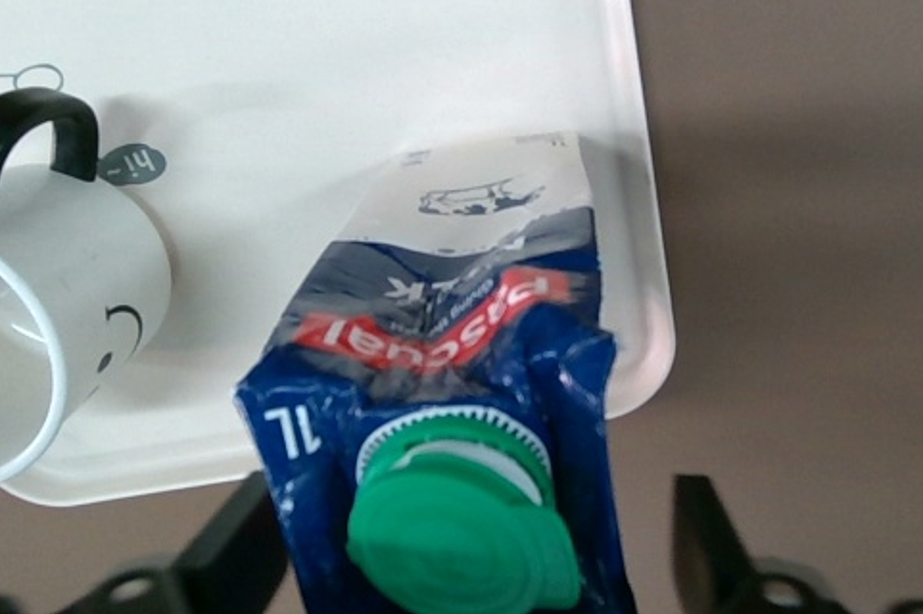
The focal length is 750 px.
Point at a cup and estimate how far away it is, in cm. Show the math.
Position in the image: (43, 265)
Opposite edges: (44, 89), (44, 449)
Apparent size = 449 − 89 = 360 px
Real size ≈ 11.6 cm
Depth = focal length × real size / apparent size = 750 × 11.6 / 360 = 24.2 cm
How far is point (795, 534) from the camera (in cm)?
34.7
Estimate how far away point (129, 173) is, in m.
0.294
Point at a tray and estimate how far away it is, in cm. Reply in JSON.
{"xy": [260, 56], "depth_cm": 28.2}
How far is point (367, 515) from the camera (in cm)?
10.8
